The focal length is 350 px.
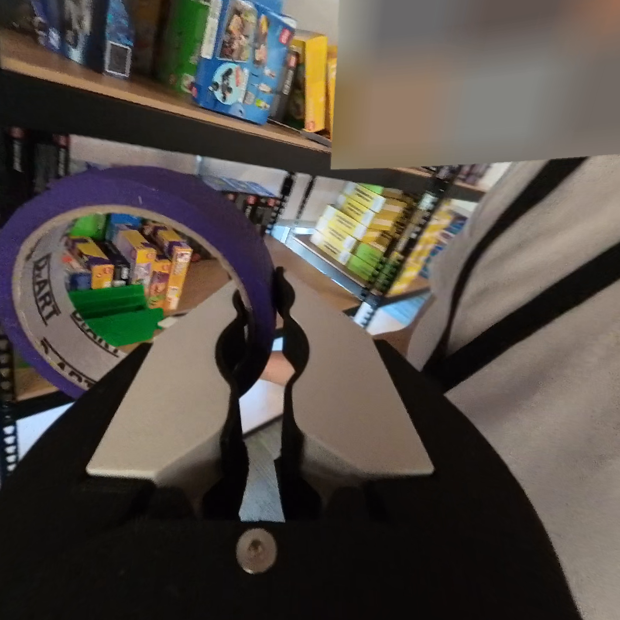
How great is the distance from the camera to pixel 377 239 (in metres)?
1.770

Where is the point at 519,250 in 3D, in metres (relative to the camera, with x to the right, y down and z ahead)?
(0.139, -0.040, 0.256)

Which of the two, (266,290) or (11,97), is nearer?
(266,290)

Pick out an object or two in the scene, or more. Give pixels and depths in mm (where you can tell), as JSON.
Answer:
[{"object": "purple tape roll", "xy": [129, 200], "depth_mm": 95}, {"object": "green plastic bin", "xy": [116, 315]}]

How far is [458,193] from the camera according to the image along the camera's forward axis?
1.468 metres

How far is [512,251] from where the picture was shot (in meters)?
0.262

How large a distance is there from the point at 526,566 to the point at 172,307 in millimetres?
965

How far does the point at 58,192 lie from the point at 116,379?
6.3 centimetres

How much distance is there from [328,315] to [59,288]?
0.362ft

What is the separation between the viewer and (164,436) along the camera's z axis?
68mm

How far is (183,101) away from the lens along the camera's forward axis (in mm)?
550

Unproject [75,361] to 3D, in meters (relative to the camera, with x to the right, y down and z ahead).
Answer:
(-0.097, 0.021, 0.134)

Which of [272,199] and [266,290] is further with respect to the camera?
[272,199]

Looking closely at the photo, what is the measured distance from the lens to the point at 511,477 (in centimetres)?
6.9

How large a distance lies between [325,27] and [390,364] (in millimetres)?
1096

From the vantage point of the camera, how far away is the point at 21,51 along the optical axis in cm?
39.9

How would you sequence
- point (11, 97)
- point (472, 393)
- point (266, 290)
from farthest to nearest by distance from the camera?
point (11, 97), point (472, 393), point (266, 290)

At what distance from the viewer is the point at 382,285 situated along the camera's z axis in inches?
61.86
